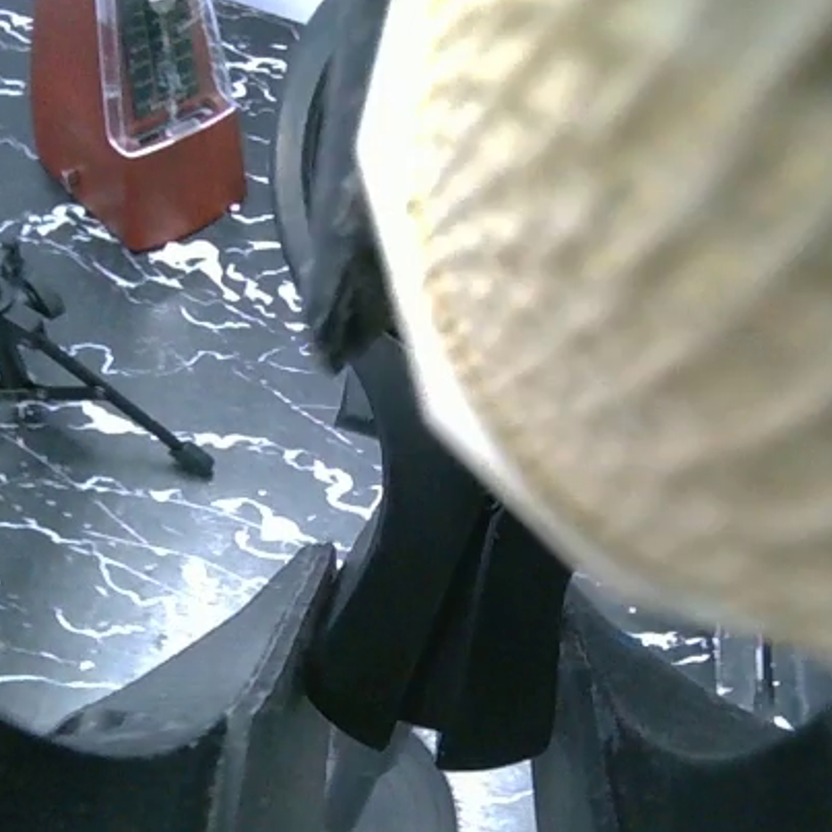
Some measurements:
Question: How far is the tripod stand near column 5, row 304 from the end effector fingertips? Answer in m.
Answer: 0.29 m

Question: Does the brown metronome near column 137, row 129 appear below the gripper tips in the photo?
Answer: no

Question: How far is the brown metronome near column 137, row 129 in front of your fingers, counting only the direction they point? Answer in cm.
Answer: 34 cm

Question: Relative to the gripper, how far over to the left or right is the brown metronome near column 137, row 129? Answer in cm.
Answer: 17 cm left

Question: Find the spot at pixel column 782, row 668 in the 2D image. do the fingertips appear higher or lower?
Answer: higher

